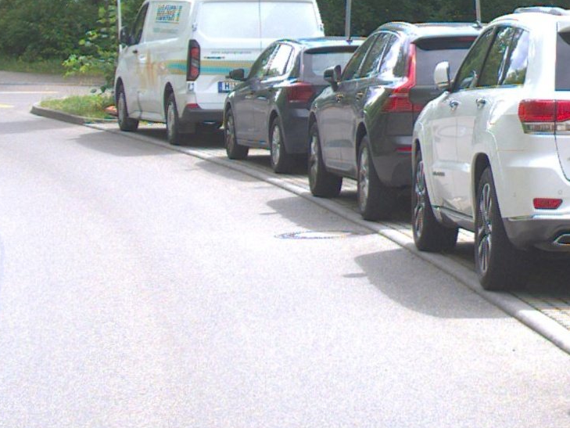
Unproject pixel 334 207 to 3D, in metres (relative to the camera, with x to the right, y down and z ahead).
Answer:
(0.45, -0.05, 24.68)

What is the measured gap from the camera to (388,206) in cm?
2238

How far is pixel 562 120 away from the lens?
15680 millimetres

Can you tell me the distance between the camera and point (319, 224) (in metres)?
22.9

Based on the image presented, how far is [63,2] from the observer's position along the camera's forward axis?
59602mm

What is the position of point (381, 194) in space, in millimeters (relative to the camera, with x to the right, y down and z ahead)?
(810, -161, 22327)

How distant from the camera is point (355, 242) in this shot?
21.0 m

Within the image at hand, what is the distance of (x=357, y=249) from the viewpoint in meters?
20.2

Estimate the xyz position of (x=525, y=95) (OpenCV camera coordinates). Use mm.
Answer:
(1471, -718, 16399)

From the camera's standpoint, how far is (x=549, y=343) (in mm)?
14193

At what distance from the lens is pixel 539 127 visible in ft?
51.6

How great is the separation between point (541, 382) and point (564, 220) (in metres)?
2.99

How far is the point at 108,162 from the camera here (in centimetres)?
3277

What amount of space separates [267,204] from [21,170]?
22.8 feet
